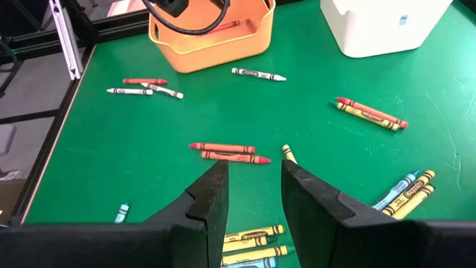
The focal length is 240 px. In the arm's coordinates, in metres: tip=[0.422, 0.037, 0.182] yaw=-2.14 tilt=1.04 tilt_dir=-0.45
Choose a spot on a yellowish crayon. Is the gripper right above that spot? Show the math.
Yellowish crayon: at (277, 251)
Going straight down, the gripper lands at: (280, 253)
Gap right in the image ~ -0.004 m
Gap up in the image ~ 0.002 m
Image right, in the arm's axes = (cos(yaw), sin(yaw)) = (cos(-2.14), sin(-2.14)) = (-0.539, -0.842)
Image up, in the arm's axes = (-sin(yaw), cos(yaw)) = (0.842, -0.539)
Move = gap right * image right + gap up * image up = -0.004 * (-0.539, -0.842) + 0.002 * (0.842, -0.539) = (0.004, 0.002) m
New position = tip + move = (0.422, 0.037) + (0.004, 0.002) = (0.426, 0.039) m
Length of the move = sqrt(0.004**2 + 0.002**2) = 0.004 m
Lined up (within 0.02 m)? 0.004 < 0.02, so yes
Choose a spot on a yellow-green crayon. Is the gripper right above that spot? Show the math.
Yellow-green crayon: at (370, 117)
Going straight down, the gripper lands at: (280, 253)
Gap right in the image ~ 0.133 m
Gap up in the image ~ 0.154 m
Image right, in the arm's axes = (cos(yaw), sin(yaw)) = (cos(-2.14), sin(-2.14)) = (-0.539, -0.842)
Image up, in the arm's axes = (-sin(yaw), cos(yaw)) = (0.842, -0.539)
Move = gap right * image right + gap up * image up = 0.133 * (-0.539, -0.842) + 0.154 * (0.842, -0.539) = (0.058, -0.195) m
New position = tip + move = (0.422, 0.037) + (0.058, -0.195) = (0.480, -0.158) m
Length of the move = sqrt(0.058**2 + (-0.195)**2) = 0.203 m
Lined up (within 0.02 m)? 0.203 >= 0.02, so no
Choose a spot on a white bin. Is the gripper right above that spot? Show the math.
White bin: at (379, 27)
Going straight down, the gripper lands at: (280, 253)
Gap right in the image ~ 0.172 m
Gap up in the image ~ 0.271 m
Image right, in the arm's axes = (cos(yaw), sin(yaw)) = (cos(-2.14), sin(-2.14)) = (-0.539, -0.842)
Image up, in the arm's axes = (-sin(yaw), cos(yaw)) = (0.842, -0.539)
Move = gap right * image right + gap up * image up = 0.172 * (-0.539, -0.842) + 0.271 * (0.842, -0.539) = (0.135, -0.291) m
New position = tip + move = (0.422, 0.037) + (0.135, -0.291) = (0.557, -0.254) m
Length of the move = sqrt(0.135**2 + (-0.291)**2) = 0.321 m
Lined up (within 0.02 m)? 0.321 >= 0.02, so no
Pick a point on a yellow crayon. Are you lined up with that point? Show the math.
Yellow crayon: at (425, 192)
Going straight down, the gripper lands at: (280, 253)
Gap right in the image ~ 0.157 m
Gap up in the image ~ 0.052 m
Image right, in the arm's axes = (cos(yaw), sin(yaw)) = (cos(-2.14), sin(-2.14)) = (-0.539, -0.842)
Image up, in the arm's axes = (-sin(yaw), cos(yaw)) = (0.842, -0.539)
Move = gap right * image right + gap up * image up = 0.157 * (-0.539, -0.842) + 0.052 * (0.842, -0.539) = (-0.041, -0.160) m
New position = tip + move = (0.422, 0.037) + (-0.041, -0.160) = (0.381, -0.123) m
Length of the move = sqrt((-0.041)**2 + (-0.160)**2) = 0.165 m
Lined up (within 0.02 m)? 0.165 >= 0.02, so no
